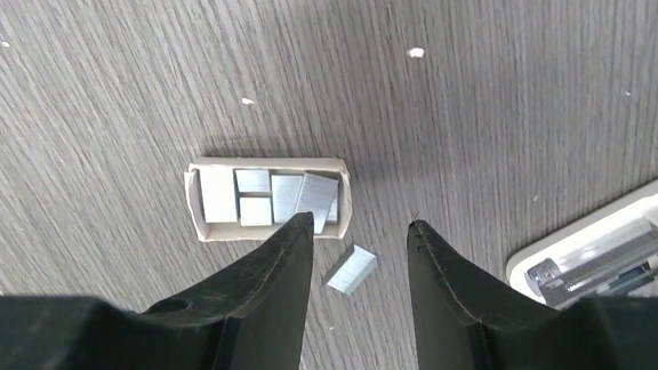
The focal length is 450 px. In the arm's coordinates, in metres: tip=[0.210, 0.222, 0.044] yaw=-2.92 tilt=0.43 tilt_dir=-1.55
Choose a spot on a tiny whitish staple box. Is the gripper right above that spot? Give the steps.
Tiny whitish staple box: pixel (331, 167)
Spot straight below the gripper: (355, 197)
Offset right in the picture: about -0.008 m
Offset up in the picture: about 0.011 m
Picture right, in the arm's axes = (cos(yaw), sin(yaw)) = (cos(-2.92), sin(-2.92)) = (-0.976, -0.220)
Picture up, in the arm's axes = (-sin(yaw), cos(yaw)) = (0.220, -0.976)
Move = offset right * picture right + offset up * picture up = -0.008 * (-0.976, -0.220) + 0.011 * (0.220, -0.976) = (0.010, -0.009) m
Goal = tip + move = (0.210, 0.222) + (0.010, -0.009) = (0.220, 0.213) m
Length of the move = sqrt(0.010^2 + (-0.009)^2) = 0.013 m
Lined up (within 0.02 m)? 0.013 < 0.02, so yes
